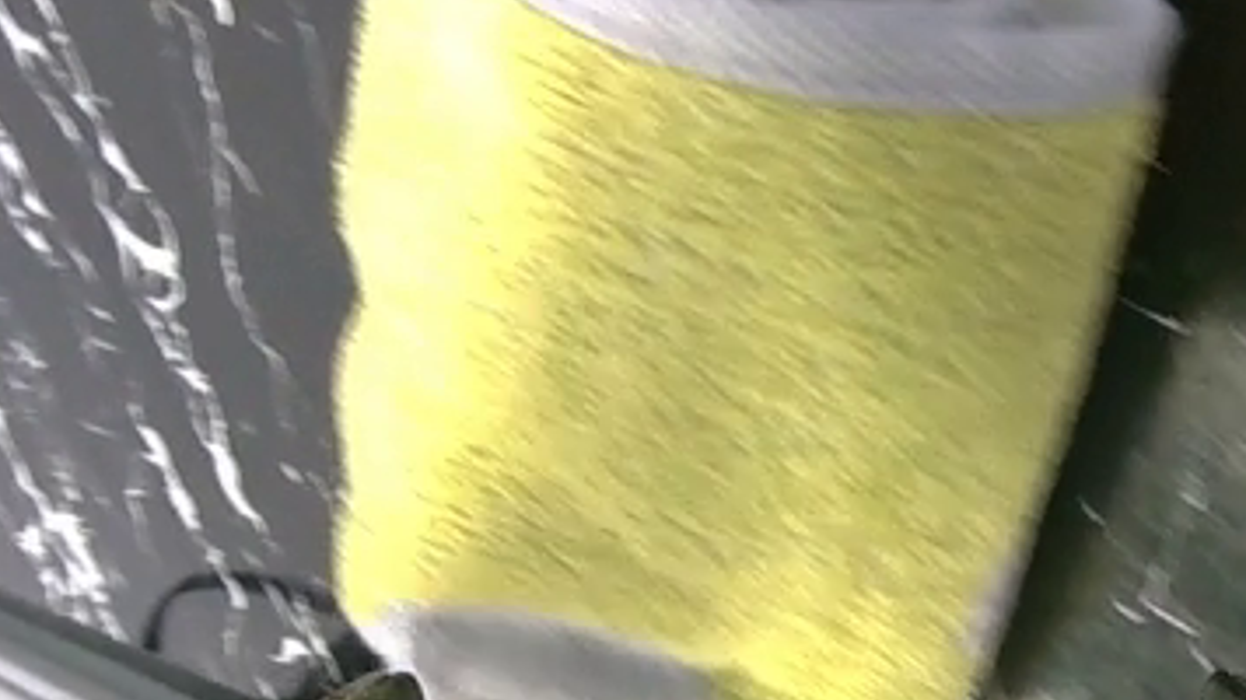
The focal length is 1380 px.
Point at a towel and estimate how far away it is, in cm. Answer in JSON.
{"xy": [733, 180], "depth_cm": 12.2}
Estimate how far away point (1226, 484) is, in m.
0.156
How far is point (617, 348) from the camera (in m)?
0.132
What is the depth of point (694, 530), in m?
0.142
